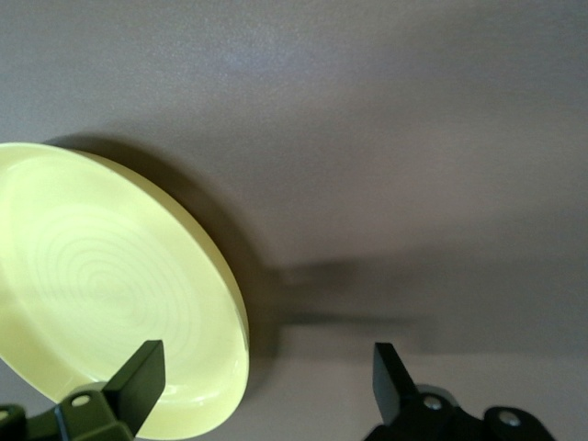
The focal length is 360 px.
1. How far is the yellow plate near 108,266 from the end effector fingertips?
0.099 meters away.
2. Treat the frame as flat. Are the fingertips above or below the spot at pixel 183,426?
The fingertips appear above the spot at pixel 183,426 in the frame.
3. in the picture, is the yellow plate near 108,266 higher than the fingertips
Yes.
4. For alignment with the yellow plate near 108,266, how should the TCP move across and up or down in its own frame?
Move 0.089 meters left and 0.033 meters up.
